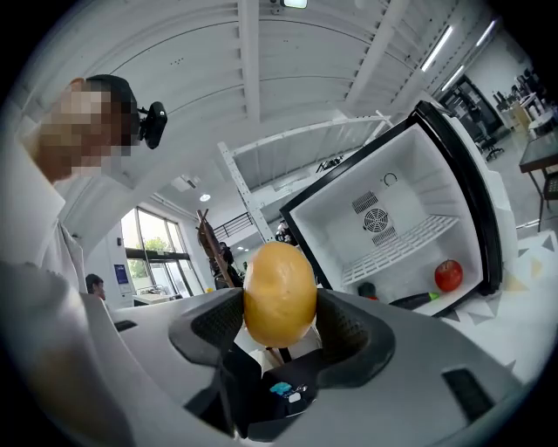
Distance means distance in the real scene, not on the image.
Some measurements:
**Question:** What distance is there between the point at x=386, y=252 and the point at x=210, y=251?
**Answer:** about 97.4 cm

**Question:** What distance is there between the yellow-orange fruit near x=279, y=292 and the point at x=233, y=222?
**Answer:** about 644.3 cm

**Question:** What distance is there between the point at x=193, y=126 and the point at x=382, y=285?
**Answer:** about 211.3 cm

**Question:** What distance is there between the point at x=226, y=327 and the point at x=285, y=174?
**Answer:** about 146.7 cm

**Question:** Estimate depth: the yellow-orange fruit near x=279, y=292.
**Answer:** about 9.3 cm

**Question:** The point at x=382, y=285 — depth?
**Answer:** about 37.3 cm

